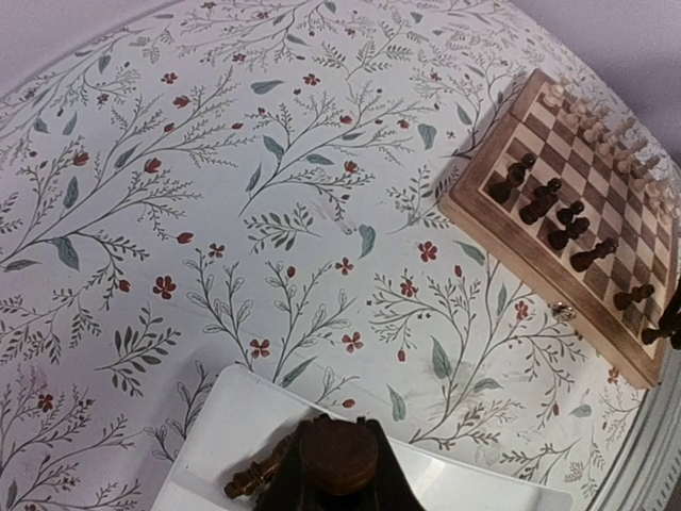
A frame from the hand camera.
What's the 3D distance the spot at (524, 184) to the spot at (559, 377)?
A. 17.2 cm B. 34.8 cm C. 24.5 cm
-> A.
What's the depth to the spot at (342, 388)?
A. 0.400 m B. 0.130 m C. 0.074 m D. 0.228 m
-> D.
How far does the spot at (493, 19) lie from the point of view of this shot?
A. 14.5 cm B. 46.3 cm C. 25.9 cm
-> B.
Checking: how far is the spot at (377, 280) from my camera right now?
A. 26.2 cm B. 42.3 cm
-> A.
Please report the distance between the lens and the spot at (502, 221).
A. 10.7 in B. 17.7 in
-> A.
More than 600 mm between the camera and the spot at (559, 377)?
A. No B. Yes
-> A.
